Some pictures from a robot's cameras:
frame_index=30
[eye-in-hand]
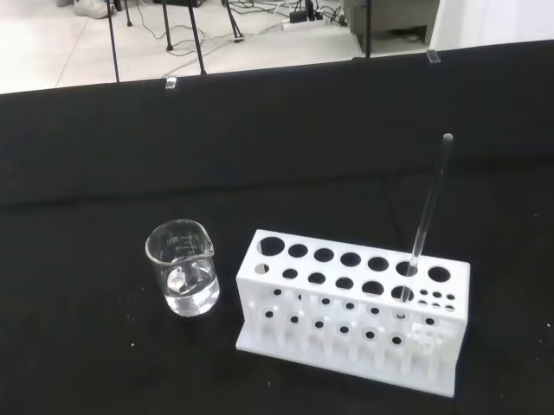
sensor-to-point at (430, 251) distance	26.2 in
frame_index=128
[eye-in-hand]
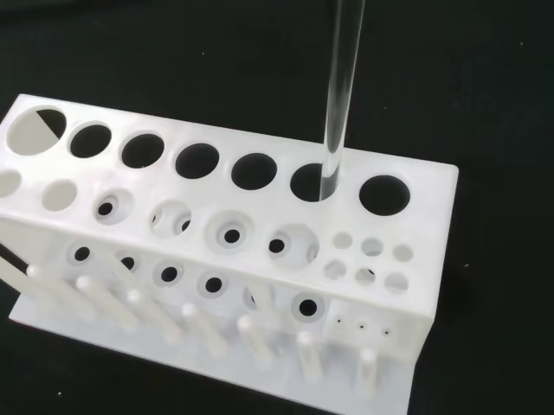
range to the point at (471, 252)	12.0 in
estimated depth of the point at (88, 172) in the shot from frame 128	9.9 in
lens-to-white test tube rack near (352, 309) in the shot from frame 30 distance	21.0 in
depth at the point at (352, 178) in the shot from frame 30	30.5 in
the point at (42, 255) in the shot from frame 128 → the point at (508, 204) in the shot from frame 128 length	11.0 in
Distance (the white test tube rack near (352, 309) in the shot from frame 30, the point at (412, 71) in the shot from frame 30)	23.4 in
